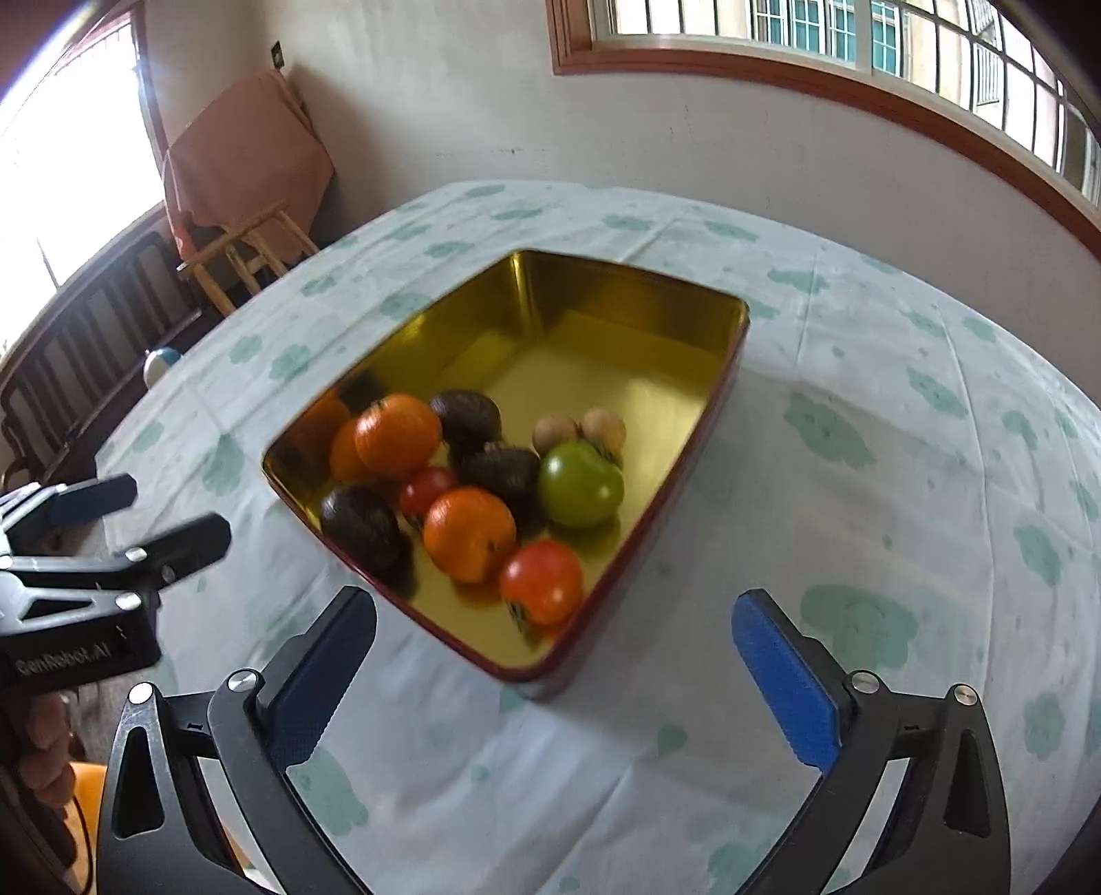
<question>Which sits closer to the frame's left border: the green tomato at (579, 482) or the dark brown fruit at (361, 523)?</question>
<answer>The dark brown fruit</answer>
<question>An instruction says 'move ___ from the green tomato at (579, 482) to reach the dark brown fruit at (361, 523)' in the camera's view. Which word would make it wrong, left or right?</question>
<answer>Right</answer>
